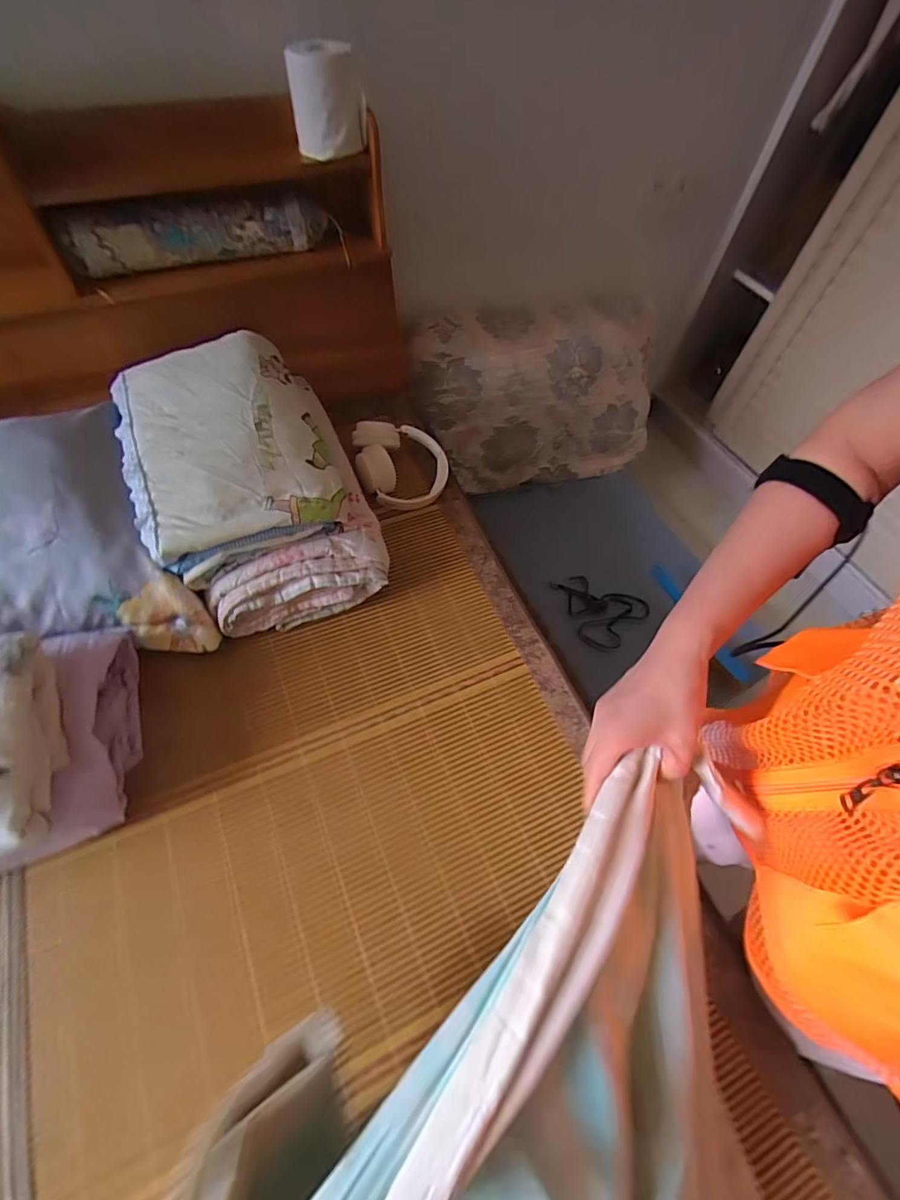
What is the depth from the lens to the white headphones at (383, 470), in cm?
88.3
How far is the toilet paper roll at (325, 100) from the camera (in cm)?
68.8
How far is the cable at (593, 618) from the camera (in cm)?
120.9
